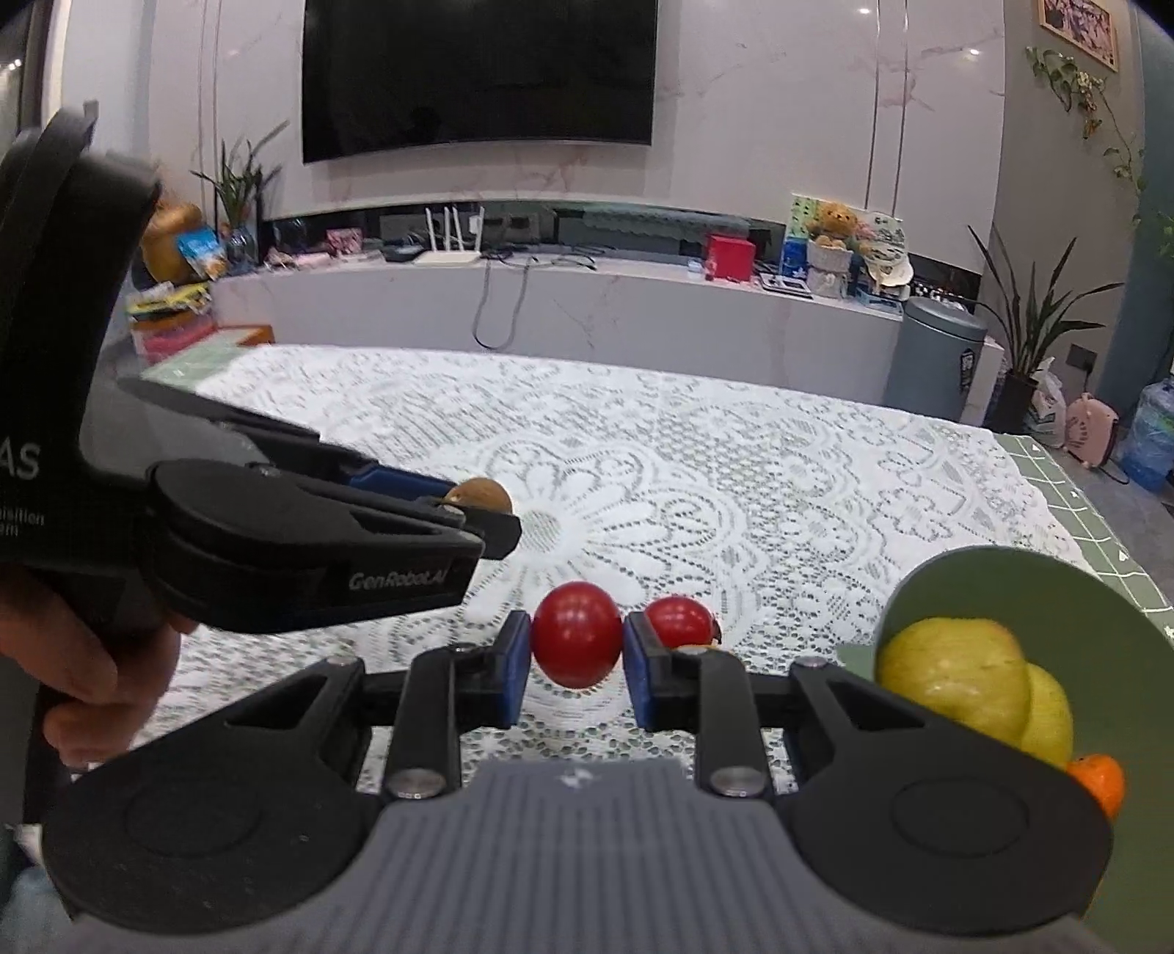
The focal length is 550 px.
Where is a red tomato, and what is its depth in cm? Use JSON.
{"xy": [577, 634], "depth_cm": 13.8}
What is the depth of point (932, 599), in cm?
18.4
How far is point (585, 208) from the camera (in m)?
1.628
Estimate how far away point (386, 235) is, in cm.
174.0
